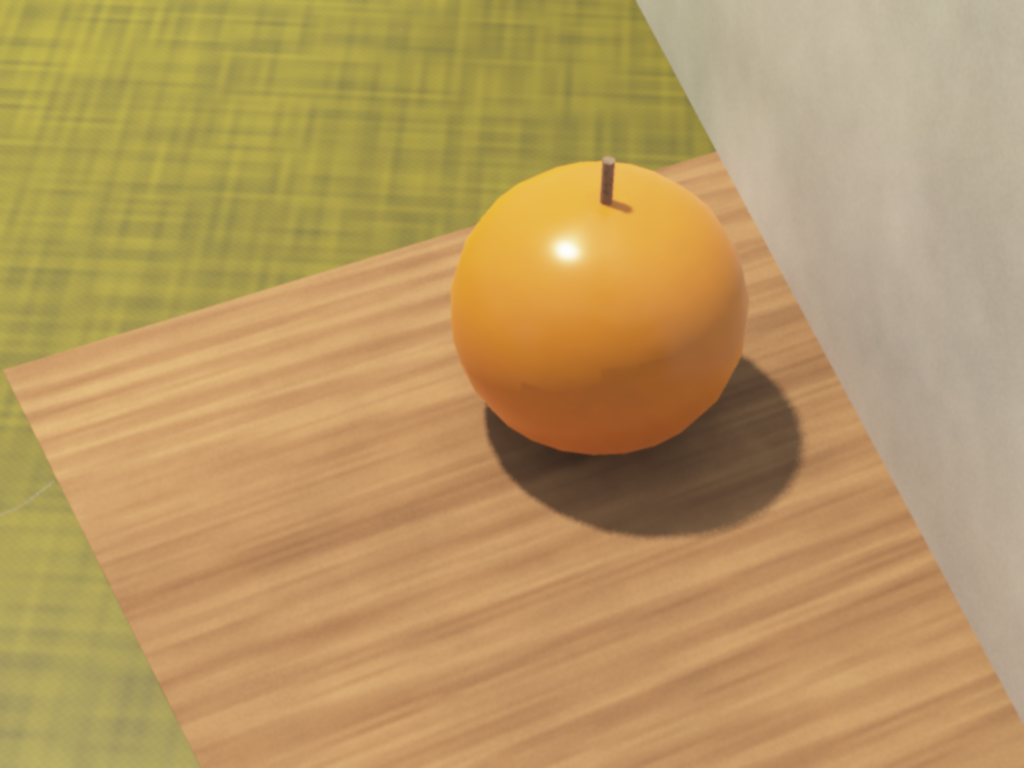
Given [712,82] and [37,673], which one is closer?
[37,673]

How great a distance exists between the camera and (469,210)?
1.704 ft

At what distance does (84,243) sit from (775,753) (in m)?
0.203

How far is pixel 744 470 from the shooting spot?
0.460 m

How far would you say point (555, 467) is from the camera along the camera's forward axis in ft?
1.507

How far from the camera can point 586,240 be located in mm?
428

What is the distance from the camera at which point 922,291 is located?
427 millimetres

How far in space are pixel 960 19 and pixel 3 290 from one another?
0.731 feet

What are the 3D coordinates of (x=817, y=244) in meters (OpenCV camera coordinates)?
(0.066, -0.030, 0.479)

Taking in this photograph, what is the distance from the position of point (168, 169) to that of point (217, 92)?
3.2 centimetres

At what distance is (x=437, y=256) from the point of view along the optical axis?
0.507 metres

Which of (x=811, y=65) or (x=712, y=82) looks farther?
(x=712, y=82)

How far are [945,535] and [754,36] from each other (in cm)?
12.7

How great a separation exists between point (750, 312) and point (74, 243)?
0.505 ft

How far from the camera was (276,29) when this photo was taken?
0.570 metres

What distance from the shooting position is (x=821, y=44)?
0.458 metres

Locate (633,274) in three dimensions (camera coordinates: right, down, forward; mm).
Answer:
(23, -21, 425)

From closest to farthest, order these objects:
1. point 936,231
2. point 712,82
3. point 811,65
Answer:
point 936,231 → point 811,65 → point 712,82

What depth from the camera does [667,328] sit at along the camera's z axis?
426mm

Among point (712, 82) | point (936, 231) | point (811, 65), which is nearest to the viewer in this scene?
point (936, 231)

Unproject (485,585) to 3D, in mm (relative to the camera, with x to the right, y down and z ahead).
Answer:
(-5, 39, 436)

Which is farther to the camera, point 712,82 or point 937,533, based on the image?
point 712,82
